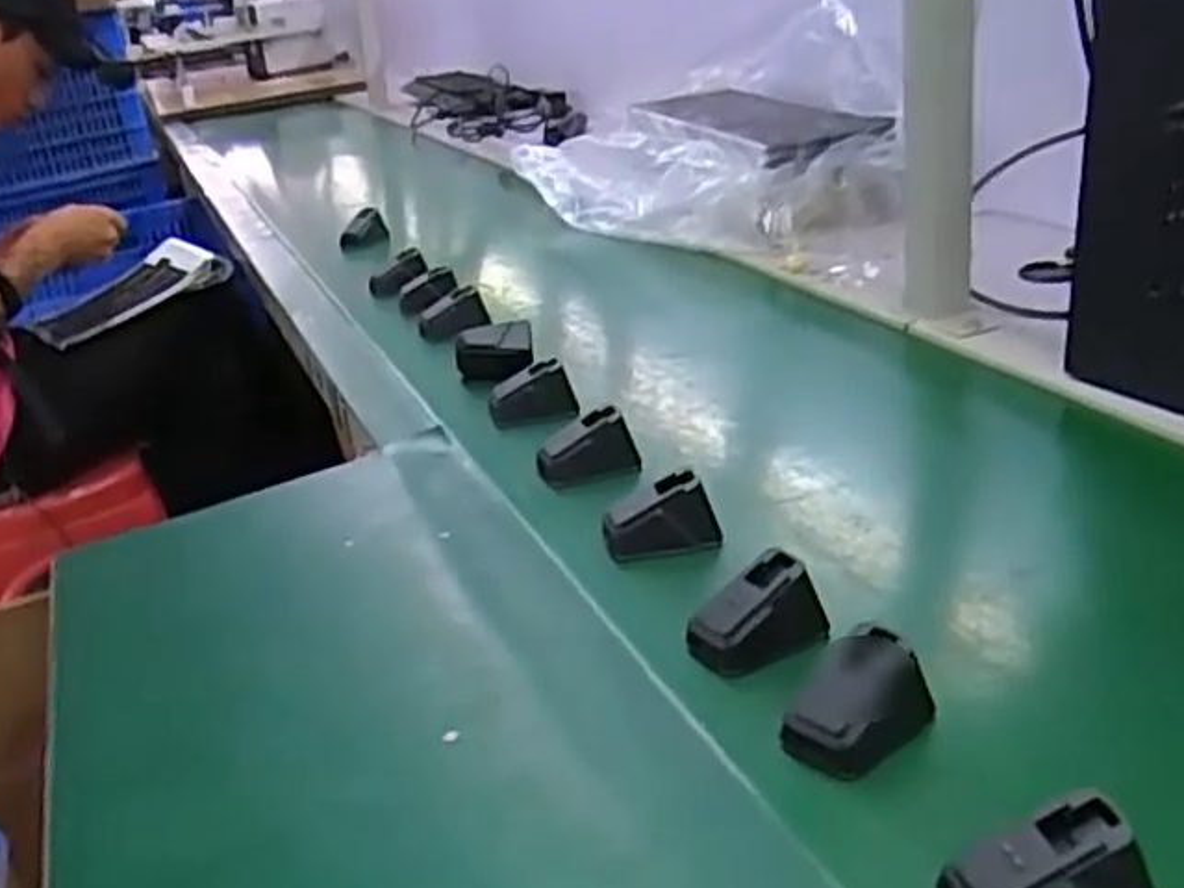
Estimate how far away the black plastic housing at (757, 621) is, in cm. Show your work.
Opposite edges: (687, 645), (815, 588)
True size ≈ 7.0 cm
Size in the image = √((815 − 687)² + (645 − 588)²) = 140 px
Focal length ≈ 1150 px
Distance = focal length × true size ÷ size in the image = 1150 × 7.0 ÷ 140 = 57.5 cm
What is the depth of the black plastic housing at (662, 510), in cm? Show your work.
Opposite edges: (605, 546), (711, 504)
True size ≈ 6.8 cm
Size in the image = √((711 − 605)² + (546 − 504)²) = 114 px
Distance = focal length × true size ÷ size in the image = 1150 × 6.8 ÷ 114 = 68.6 cm
